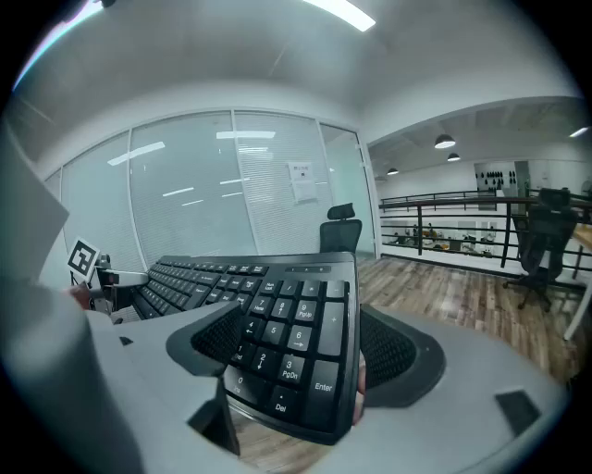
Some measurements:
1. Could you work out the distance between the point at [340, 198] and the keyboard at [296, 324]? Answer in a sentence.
The direct distance between the point at [340, 198] and the keyboard at [296, 324] works out to 6.2 ft.
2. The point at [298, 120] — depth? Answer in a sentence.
Looking through the camera, the point at [298, 120] is about 4.1 ft away.
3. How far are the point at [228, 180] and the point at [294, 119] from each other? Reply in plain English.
Straight-line distance, the point at [228, 180] to the point at [294, 119]: 3.2 ft.
